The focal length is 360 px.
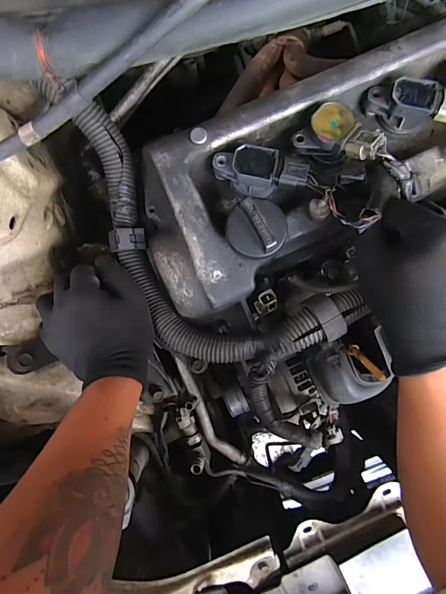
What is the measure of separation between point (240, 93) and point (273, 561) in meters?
0.589

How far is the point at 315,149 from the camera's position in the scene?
13.43 inches

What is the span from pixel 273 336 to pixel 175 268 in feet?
0.371

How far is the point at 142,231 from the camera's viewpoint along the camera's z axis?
374mm

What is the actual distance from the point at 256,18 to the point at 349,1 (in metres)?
0.039

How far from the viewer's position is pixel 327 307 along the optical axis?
31.8 centimetres

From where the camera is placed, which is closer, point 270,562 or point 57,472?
point 57,472

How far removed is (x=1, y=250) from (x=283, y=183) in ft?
0.907

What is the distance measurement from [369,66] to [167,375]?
411mm

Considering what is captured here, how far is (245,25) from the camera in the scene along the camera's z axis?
0.139 m

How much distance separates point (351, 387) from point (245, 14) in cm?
35.8

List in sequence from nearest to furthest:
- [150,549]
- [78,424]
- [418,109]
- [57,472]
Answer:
[57,472], [78,424], [418,109], [150,549]

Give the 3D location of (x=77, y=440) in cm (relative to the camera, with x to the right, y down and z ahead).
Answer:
(-10.6, 10.4, 25.9)

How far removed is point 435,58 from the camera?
13.70 inches

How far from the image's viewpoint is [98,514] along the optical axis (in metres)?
0.221

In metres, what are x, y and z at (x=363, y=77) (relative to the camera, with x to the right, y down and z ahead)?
(0.133, -0.209, 0.335)

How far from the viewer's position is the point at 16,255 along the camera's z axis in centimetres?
36.9

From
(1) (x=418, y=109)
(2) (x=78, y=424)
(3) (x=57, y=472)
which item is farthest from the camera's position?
(1) (x=418, y=109)

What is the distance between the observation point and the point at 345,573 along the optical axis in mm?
405

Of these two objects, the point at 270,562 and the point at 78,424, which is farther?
the point at 270,562

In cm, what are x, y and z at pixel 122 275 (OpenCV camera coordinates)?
(-10.1, -2.2, 35.7)

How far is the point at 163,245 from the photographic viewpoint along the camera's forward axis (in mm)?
350

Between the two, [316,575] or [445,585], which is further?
[316,575]
